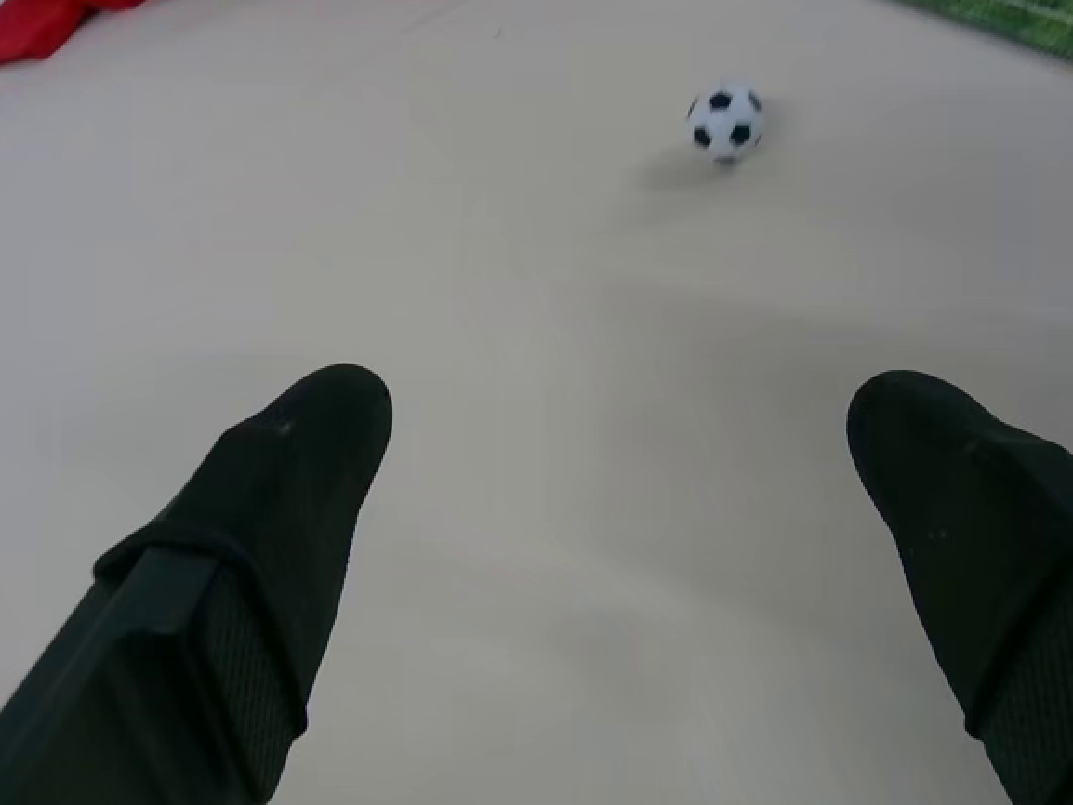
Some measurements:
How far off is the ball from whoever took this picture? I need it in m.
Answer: 0.231m or so.
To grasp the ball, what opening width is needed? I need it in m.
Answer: About 0.025m across.
